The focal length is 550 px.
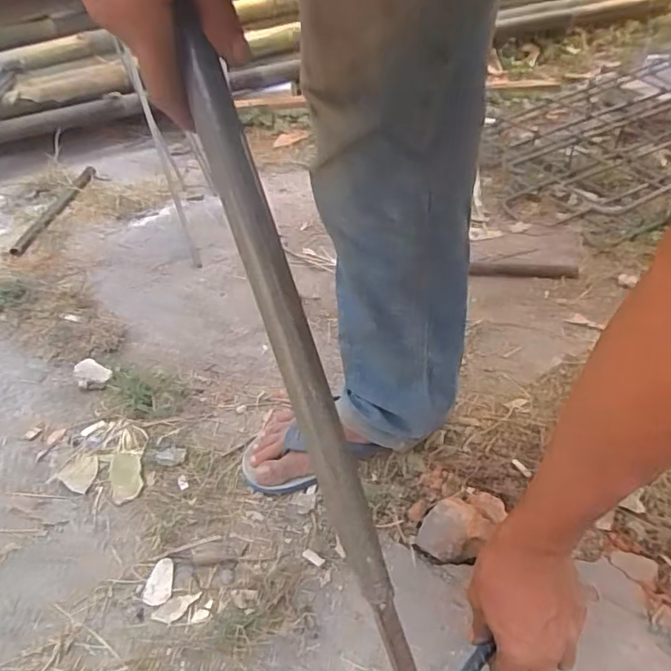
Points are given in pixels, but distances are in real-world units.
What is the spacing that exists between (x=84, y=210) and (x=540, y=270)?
37.13 inches

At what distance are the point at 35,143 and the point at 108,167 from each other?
0.173 meters

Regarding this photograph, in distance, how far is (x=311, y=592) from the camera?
54.3cm

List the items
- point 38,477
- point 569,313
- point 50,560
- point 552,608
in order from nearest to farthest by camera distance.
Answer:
point 552,608 → point 50,560 → point 38,477 → point 569,313

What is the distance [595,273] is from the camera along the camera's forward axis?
98.3cm

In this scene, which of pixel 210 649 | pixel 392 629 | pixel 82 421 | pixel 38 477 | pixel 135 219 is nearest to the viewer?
pixel 392 629

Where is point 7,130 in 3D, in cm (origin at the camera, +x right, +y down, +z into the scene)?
(-81.9, -50.1, 139.8)

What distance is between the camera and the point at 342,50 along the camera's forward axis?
1.323 feet

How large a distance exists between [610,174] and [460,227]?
0.875m

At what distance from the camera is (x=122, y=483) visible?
25.77 inches

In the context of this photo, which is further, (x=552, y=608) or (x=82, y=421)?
(x=82, y=421)

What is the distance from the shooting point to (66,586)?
553 millimetres

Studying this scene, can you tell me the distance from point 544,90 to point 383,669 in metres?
1.681

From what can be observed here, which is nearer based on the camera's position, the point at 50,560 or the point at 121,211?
the point at 50,560

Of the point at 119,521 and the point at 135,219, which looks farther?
the point at 135,219

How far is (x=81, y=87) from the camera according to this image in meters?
1.483

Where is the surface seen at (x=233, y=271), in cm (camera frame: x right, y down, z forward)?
(-19.1, -11.3, 103.3)

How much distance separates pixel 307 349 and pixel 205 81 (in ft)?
0.545

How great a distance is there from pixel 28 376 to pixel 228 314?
1.062ft

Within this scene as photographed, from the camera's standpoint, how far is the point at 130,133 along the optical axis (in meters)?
1.537

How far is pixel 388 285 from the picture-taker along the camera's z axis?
53.8 centimetres

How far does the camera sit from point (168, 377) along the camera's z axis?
0.801 meters

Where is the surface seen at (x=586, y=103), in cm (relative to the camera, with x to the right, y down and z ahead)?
(64.5, -58.9, 154.3)
